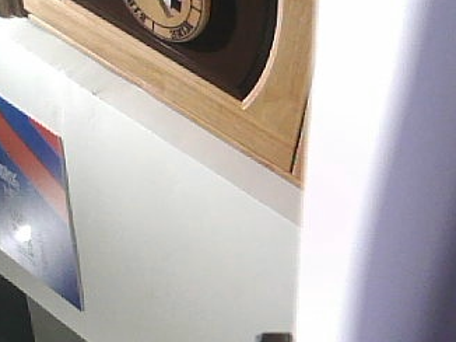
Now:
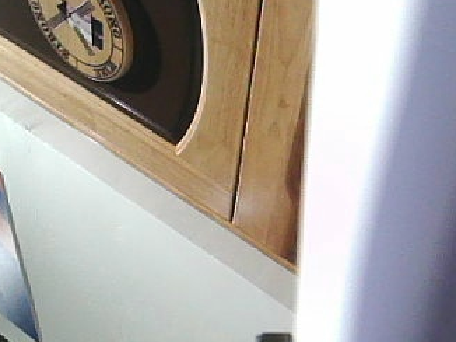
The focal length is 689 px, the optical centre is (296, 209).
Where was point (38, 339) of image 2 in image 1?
[80, 307]
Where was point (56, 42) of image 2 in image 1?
[135, 7]
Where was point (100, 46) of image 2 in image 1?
[178, 8]
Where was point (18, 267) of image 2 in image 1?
[68, 233]
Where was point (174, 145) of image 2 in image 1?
[240, 100]
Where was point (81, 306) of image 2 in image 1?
[130, 268]
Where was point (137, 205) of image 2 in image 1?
[198, 162]
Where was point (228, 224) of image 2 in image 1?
[288, 175]
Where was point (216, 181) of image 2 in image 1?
[279, 133]
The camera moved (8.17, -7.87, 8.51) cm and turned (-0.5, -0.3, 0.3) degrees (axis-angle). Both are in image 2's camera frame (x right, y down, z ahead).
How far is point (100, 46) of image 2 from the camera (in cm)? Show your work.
In image 1: (178, 8)
Lens distortion: small
Without the rotation = (178, 8) rotated by (0.5, 0.3, -0.3) degrees = (180, 2)
Disparity in x = 180 - 100 = 80 px
Pixels from centre = 180 - 296 = -116 px
Depth = (focal length · move right - pixels from centre · move ahead) / disparity = (689 · 8.17 - (-116) · 8.51) / 80 = (5629.13 - (-987.16)) / 80 = 6616.29 / 80 = 82.7 cm
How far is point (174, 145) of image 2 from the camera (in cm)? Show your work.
In image 1: (240, 100)
Lens distortion: small
Without the rotation = (240, 100) rotated by (0.5, 0.3, -0.3) degrees = (243, 94)
Disparity in x = 243 - 174 = 69 px
Pixels from centre = 243 - 296 = -53 px
Depth = (focal length · move right - pixels from centre · move ahead) / disparity = (689 · 8.17 - (-53) · 8.51) / 69 = (5629.13 - (-451.03)) / 69 = 6080.16 / 69 = 88.1 cm
